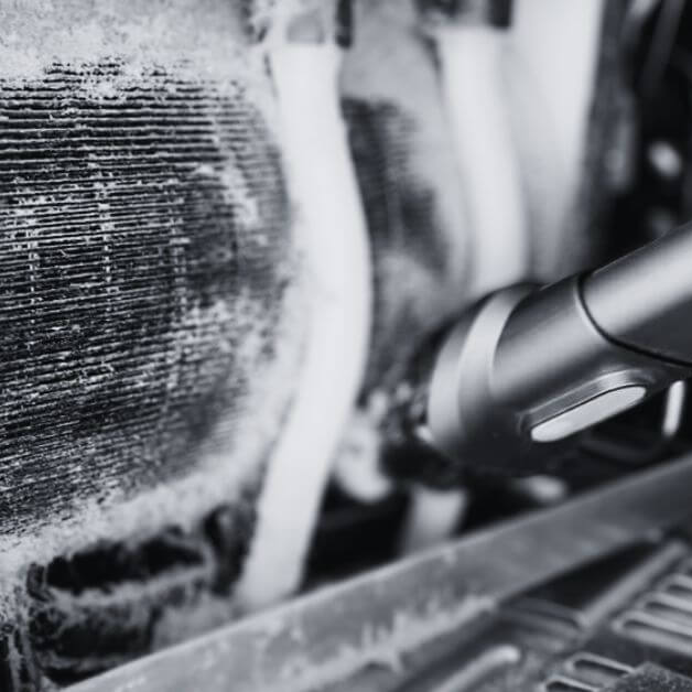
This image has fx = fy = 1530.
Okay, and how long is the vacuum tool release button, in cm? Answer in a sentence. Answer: Along its longest axis, the vacuum tool release button measures 3.4 centimetres.
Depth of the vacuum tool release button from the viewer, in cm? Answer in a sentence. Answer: The vacuum tool release button sits 41.3 centimetres from the camera.
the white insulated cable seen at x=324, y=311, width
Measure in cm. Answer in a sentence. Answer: From the image, the width of the white insulated cable seen at x=324, y=311 is estimated at 1.8 centimetres.
